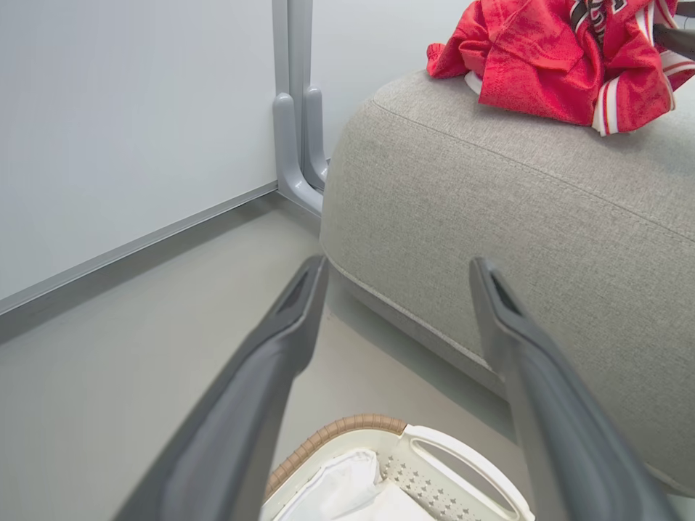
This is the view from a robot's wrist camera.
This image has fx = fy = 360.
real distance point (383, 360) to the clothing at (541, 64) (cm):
38.6
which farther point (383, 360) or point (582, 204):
point (383, 360)
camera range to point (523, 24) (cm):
31.5
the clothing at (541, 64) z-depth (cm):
31.7
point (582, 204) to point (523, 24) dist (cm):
17.7
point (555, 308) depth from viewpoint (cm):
30.9
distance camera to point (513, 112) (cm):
35.2
